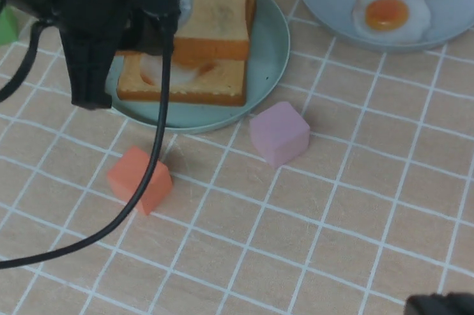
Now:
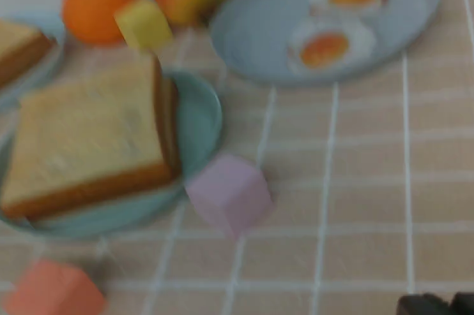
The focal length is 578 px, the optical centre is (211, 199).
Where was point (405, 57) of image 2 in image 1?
[445, 50]
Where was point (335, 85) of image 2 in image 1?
[383, 55]
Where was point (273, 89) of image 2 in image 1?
[334, 38]
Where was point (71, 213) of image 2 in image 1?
[152, 102]
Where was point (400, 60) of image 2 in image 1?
[440, 50]
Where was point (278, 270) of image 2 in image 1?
[298, 203]
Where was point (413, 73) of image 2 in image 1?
[445, 67]
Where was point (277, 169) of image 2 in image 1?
[318, 116]
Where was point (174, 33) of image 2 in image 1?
out of view
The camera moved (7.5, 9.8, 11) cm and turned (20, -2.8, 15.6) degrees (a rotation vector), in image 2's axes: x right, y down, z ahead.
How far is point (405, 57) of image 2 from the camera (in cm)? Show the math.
Same point in image 1: (445, 50)
Lens distortion: small
Without the rotation = (445, 50) rotated by (-20, 2.8, -15.6) degrees = (446, 192)
Shift in y = 192 - 57 = 135 px
Pixels from centre = 192 - 199 = -7 px
Depth = (focal length * move down - pixels from centre * move ahead) / shift = (578 * 9.8 - (-7) * 11) / 135 = (5664.4 - (-77)) / 135 = 5741.4 / 135 = 42.5 cm
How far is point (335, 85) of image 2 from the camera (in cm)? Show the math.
Same point in image 1: (383, 55)
Lens distortion: small
Without the rotation = (383, 55) rotated by (-20, 2.8, -15.6) degrees = (390, 213)
Shift in y = 213 - 85 = 128 px
Pixels from centre = 213 - 199 = 14 px
Depth = (focal length * move down - pixels from centre * move ahead) / shift = (578 * 9.8 - 14 * 11) / 128 = (5664.4 - 154) / 128 = 5510.4 / 128 = 43.0 cm
